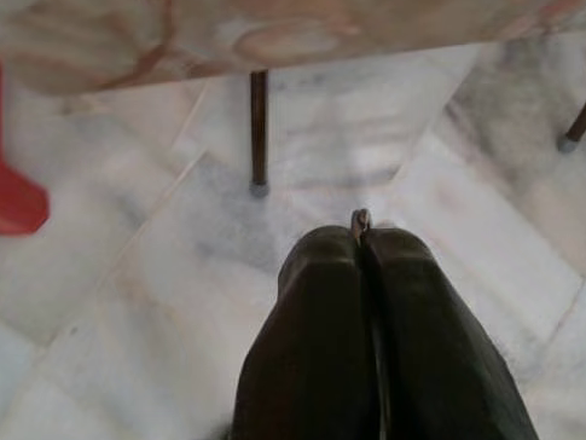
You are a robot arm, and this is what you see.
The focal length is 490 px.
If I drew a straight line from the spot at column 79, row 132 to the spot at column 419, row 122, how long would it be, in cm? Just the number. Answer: 48.9
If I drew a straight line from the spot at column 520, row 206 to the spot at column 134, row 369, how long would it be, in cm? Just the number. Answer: 58.4
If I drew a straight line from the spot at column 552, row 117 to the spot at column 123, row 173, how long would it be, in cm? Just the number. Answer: 64.8
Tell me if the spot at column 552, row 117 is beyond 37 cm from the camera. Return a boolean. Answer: true
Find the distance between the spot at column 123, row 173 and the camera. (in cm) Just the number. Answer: 68.6
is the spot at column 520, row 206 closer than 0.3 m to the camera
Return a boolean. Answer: false
